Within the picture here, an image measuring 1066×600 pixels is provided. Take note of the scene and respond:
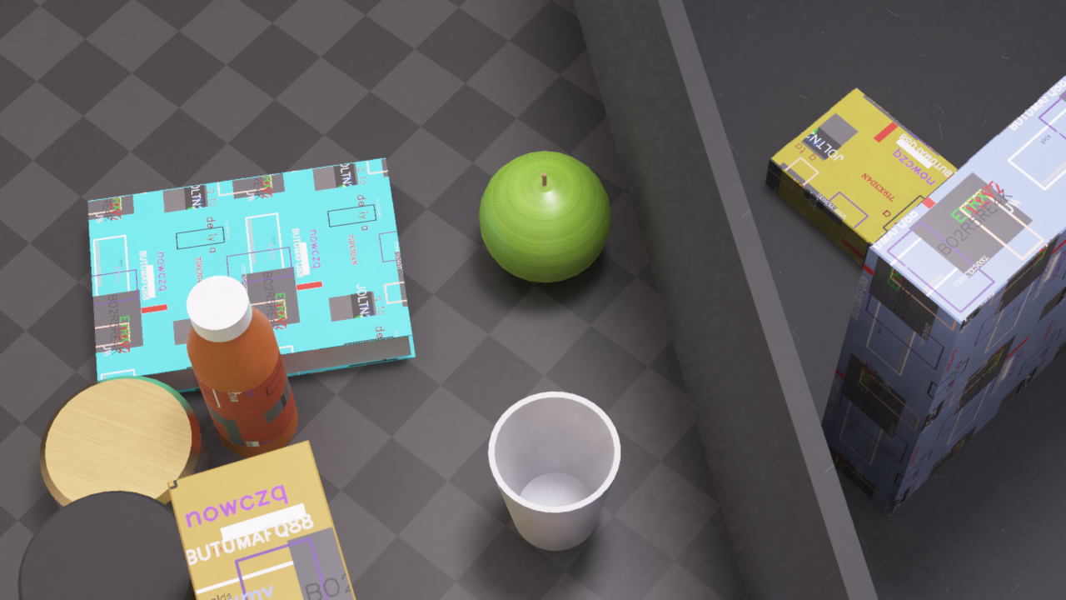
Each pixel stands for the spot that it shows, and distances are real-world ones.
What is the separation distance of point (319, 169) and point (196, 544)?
1.212 ft

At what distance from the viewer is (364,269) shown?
105.4 cm

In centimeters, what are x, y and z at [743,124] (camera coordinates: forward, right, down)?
(112.6, 12.5, -10.4)

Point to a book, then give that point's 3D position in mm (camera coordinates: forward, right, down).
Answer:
(265, 241), at (1064, -150, -33)

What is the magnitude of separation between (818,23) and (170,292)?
426 mm

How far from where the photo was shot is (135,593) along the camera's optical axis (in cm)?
84.8

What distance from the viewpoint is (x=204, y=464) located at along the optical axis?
101.1 centimetres

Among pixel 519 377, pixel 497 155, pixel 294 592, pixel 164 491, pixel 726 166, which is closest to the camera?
pixel 294 592

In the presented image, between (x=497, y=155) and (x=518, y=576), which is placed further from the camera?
(x=497, y=155)

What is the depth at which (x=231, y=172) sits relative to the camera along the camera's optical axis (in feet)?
3.674

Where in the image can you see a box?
(856, 172)

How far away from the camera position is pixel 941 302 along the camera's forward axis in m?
0.821

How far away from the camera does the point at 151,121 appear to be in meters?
1.138

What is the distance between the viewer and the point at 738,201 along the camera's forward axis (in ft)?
2.773

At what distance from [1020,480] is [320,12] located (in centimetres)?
50.6

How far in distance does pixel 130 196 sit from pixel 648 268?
0.980 feet

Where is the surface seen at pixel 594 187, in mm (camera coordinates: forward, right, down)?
(1042, 34, -62)

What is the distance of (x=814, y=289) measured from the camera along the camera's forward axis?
107.1cm

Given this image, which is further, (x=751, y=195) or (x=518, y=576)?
(x=751, y=195)
